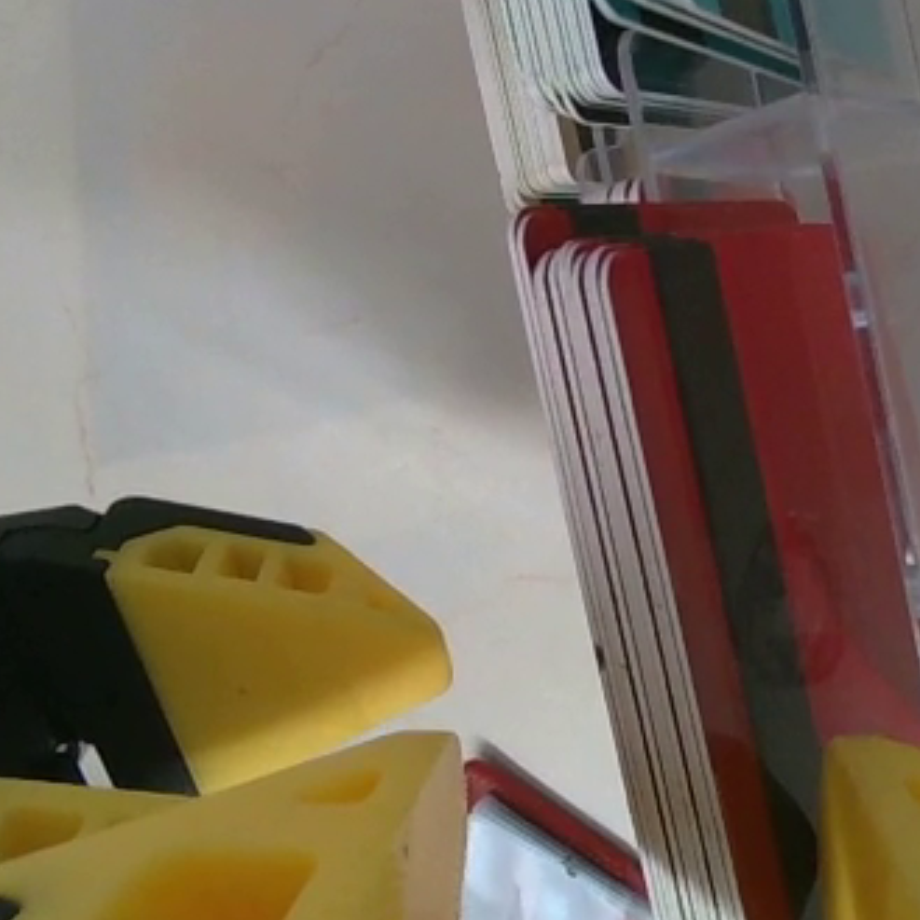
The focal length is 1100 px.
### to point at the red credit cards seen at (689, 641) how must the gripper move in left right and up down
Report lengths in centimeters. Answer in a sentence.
Go 0.4 centimetres to the right and 1.4 centimetres up.

